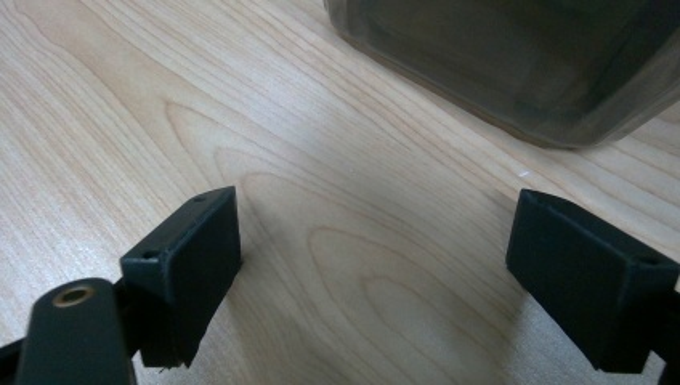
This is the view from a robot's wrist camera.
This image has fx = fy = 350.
What's the camera's distance to the surface at (499,42)? Use centimeters. Roughly is fine.
=> The surface at (499,42) sits about 10cm away.
What's the camera's distance to the surface at (363,138)? Use centimeters. Roughly is fine.
=> The surface at (363,138) sits about 12cm away.
What's the camera's distance to the surface at (117,148)? Use centimeters. Roughly is fine.
=> The surface at (117,148) sits about 12cm away.
What's the camera's distance to the surface at (63,278)? Use centimeters. Roughly is fine.
=> The surface at (63,278) sits about 10cm away.
What's the camera's distance to the surface at (597,29)? Use centimeters. Roughly is fine.
=> The surface at (597,29) sits about 8cm away.
What's the camera's distance to the surface at (270,323)? Use centimeters. Roughly is fine.
=> The surface at (270,323) sits about 9cm away.
